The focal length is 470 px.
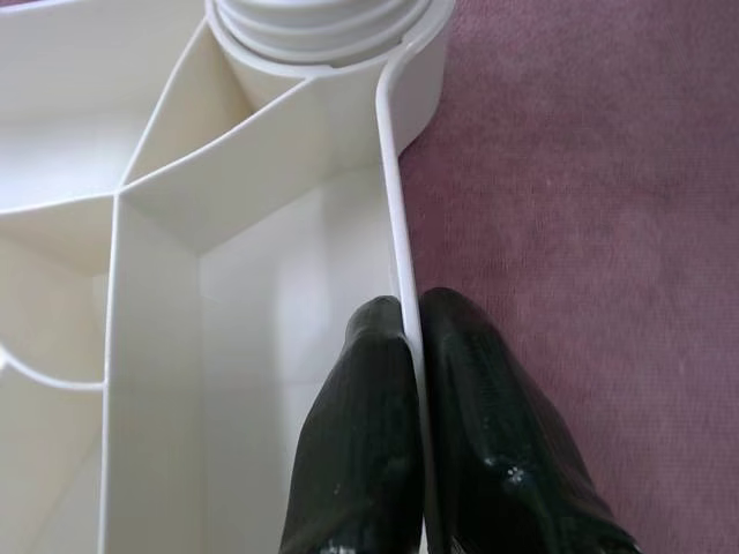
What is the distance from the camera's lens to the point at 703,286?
0.124 metres

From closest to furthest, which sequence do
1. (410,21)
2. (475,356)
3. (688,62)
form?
(475,356) < (410,21) < (688,62)

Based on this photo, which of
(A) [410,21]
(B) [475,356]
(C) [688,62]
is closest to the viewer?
(B) [475,356]

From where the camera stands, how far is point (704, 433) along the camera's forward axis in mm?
113

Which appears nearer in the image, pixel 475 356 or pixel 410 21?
pixel 475 356

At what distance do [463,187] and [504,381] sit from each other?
0.306 feet

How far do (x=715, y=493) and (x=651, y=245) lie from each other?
2.47 inches

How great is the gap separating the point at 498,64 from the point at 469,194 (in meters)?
0.049

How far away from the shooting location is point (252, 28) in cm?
12.0

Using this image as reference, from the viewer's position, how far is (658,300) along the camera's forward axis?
0.409 ft

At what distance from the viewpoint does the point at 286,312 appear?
0.475ft

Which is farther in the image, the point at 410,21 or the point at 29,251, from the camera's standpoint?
the point at 29,251

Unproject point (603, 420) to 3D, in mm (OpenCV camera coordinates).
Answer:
(58, 37, 118)

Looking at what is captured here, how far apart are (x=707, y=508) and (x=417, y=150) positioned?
0.122 metres

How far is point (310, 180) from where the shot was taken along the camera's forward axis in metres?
0.152

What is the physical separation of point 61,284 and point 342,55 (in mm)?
122

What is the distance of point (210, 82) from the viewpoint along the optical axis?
5.89 inches

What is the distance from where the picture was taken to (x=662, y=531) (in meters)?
0.108

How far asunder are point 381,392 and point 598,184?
11.0 cm

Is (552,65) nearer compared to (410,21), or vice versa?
(410,21)

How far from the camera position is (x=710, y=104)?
0.140m

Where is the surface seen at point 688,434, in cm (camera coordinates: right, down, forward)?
(7.7, 3.9, 11.4)

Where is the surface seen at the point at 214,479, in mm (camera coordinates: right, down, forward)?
(-45, 59, 134)
